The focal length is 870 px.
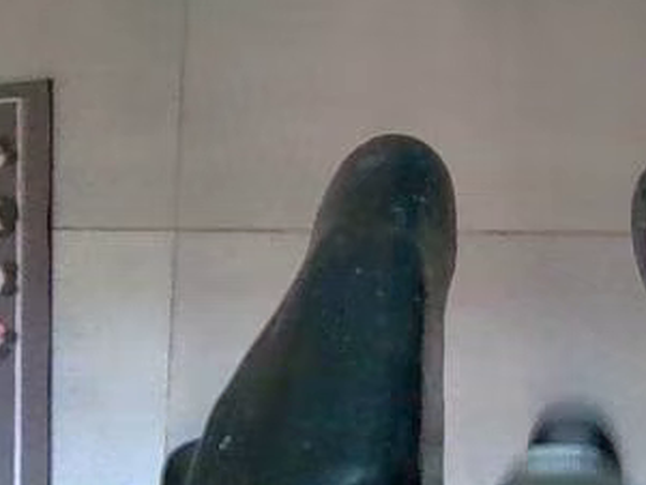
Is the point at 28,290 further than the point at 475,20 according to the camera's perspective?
Yes

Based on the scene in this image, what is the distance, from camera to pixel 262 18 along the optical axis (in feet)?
2.292

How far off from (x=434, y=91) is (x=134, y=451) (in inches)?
14.40

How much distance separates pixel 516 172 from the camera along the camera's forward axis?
0.635 meters

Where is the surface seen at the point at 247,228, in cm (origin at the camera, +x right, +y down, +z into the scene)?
(-5.7, -1.2, 70.3)

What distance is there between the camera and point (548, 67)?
627mm

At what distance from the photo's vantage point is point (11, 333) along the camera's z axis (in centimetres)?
76.1

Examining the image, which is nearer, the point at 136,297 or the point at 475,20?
the point at 475,20

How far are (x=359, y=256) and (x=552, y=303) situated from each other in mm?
583

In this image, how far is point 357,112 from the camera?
674 mm

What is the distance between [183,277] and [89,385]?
11.4 cm

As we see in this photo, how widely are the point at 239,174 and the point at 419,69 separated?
0.544 ft

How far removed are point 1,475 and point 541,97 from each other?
0.522 m

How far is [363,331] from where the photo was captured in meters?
0.063

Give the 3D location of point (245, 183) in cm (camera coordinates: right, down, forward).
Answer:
(-5.9, -4.8, 70.3)

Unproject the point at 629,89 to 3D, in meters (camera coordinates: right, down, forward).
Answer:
(0.225, -0.112, 0.610)

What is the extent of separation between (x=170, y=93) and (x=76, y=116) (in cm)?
8.4

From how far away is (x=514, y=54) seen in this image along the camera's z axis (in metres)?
0.635

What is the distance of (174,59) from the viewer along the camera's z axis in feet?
2.370

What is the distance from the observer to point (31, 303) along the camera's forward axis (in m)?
0.756
